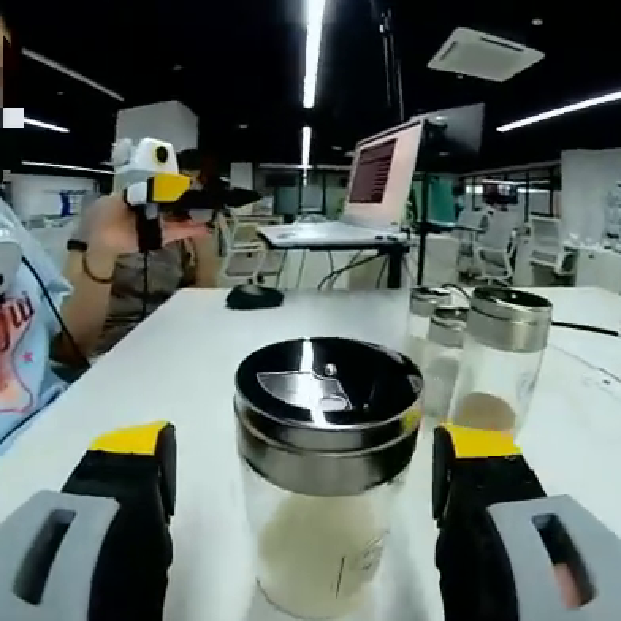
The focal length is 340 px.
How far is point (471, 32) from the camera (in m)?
1.959
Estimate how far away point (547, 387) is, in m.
0.282
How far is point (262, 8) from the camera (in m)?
2.170
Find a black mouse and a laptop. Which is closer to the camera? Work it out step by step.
Black mouse: at (244, 295), depth ≈ 56.6 cm
Laptop: at (382, 168), depth ≈ 73.3 cm
Compare the depths: 56.6 < 73.3
Closer: black mouse
